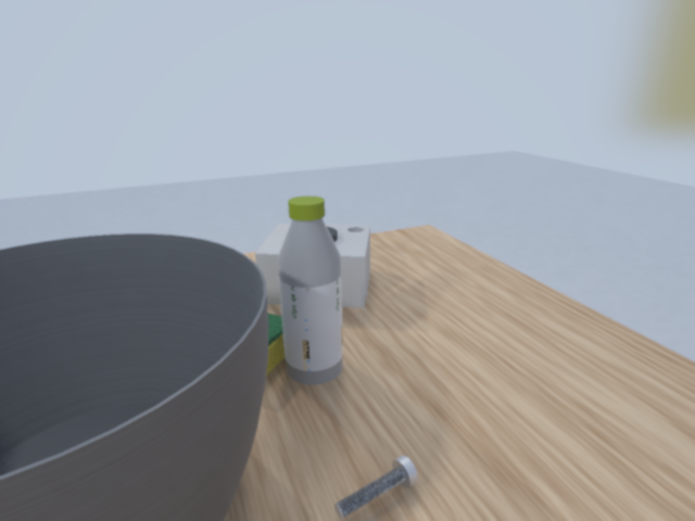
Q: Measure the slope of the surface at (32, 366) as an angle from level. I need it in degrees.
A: Around 73 degrees.
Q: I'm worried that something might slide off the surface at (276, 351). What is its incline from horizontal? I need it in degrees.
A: Around 89 degrees.
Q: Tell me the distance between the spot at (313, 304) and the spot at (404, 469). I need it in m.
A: Around 0.143 m.
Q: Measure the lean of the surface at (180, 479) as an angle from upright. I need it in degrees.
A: Around 8 degrees.
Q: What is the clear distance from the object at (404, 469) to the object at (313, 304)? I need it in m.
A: Around 0.112 m.
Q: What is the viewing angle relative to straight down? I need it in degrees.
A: Around 67 degrees.
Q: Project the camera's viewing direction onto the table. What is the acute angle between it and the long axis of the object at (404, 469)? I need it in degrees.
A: Around 57 degrees.
